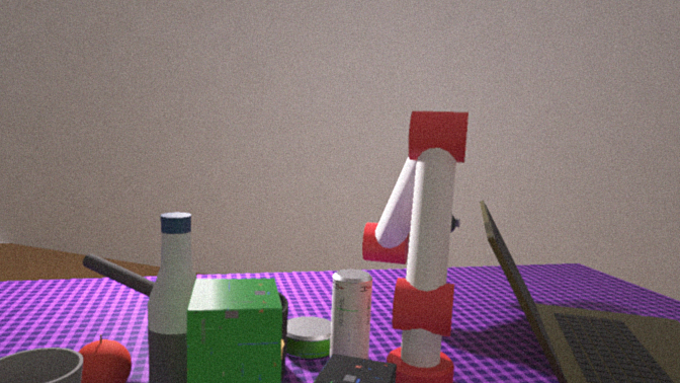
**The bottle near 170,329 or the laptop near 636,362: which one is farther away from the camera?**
the laptop

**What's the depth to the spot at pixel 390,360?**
64.0 centimetres

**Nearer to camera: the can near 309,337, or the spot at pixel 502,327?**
the can near 309,337

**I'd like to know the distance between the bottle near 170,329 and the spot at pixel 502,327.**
58.2 centimetres

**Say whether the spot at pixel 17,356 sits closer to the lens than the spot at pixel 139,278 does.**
yes

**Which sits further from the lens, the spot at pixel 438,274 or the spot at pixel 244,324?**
the spot at pixel 438,274

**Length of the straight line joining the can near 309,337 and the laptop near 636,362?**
46.5 centimetres

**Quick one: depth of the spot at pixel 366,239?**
84.5 centimetres

